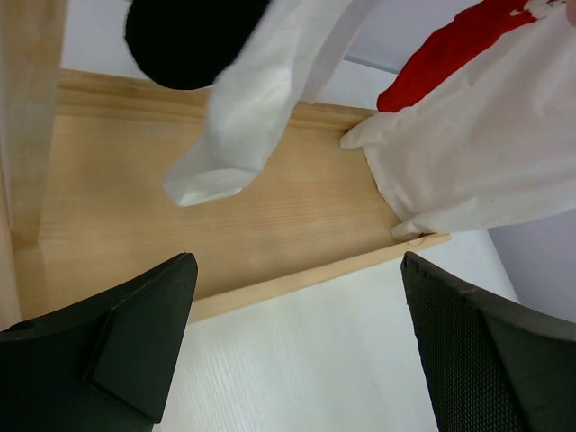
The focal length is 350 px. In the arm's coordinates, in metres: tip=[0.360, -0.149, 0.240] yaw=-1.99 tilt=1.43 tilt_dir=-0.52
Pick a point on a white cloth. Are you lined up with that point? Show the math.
White cloth: pixel (479, 157)
Spot straight below the gripper: (159, 342)
Offset right in the picture ≈ 0.334 m
Offset up in the picture ≈ 0.251 m
Picture right, in the arm's axes = (cos(yaw), sin(yaw)) = (cos(-1.99), sin(-1.99)) = (-0.407, -0.913)
Picture up, in the arm's axes = (-sin(yaw), cos(yaw)) = (0.913, -0.407)
Move = offset right × picture right + offset up × picture up = 0.334 × (-0.407, -0.913) + 0.251 × (0.913, -0.407) = (0.093, -0.407) m
Goal = tip + move = (0.360, -0.149) + (0.093, -0.407) = (0.453, -0.556) m
Length of the move = √(0.093² + (-0.407)²) = 0.417 m
Lined up (within 0.02 m)? 0.417 ≥ 0.02, so no
